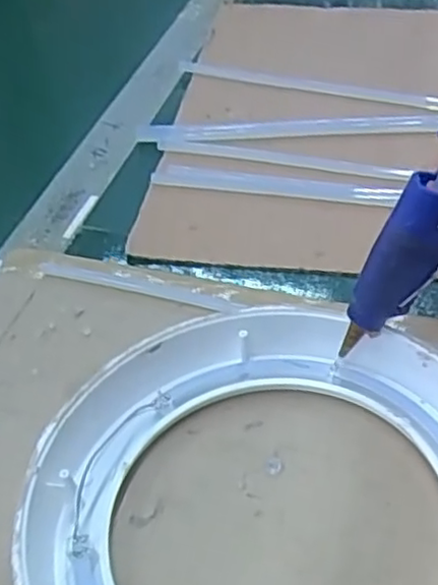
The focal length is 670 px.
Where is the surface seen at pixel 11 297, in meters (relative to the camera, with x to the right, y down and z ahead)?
(-0.122, 0.006, 0.422)

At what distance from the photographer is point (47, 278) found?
0.429 metres

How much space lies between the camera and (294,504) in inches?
11.99

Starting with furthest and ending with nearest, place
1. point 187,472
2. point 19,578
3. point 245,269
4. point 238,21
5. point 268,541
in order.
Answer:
1. point 238,21
2. point 245,269
3. point 187,472
4. point 268,541
5. point 19,578

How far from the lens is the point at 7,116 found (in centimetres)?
104.8

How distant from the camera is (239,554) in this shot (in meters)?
0.287

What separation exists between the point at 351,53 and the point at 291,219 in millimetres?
339

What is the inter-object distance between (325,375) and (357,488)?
0.204 feet

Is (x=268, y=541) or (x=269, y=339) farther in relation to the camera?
(x=269, y=339)

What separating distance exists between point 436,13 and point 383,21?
5.0 centimetres

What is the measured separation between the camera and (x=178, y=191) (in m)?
0.480

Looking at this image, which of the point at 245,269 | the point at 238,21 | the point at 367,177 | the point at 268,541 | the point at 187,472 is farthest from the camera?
the point at 238,21

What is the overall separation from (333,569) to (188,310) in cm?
17.8

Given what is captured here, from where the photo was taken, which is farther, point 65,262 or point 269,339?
point 65,262

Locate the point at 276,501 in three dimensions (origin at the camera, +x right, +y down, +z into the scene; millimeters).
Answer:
(27, 98, 306)

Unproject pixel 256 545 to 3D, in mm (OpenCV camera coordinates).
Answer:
(17, 114, 289)

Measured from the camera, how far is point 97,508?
11.90 inches

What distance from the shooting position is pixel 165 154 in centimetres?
51.3

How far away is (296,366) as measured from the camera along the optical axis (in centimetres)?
34.6

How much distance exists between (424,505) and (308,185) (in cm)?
24.8

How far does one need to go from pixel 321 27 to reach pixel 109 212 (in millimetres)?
349

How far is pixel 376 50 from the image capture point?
71.4 cm

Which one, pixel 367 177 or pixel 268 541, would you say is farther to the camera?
pixel 367 177
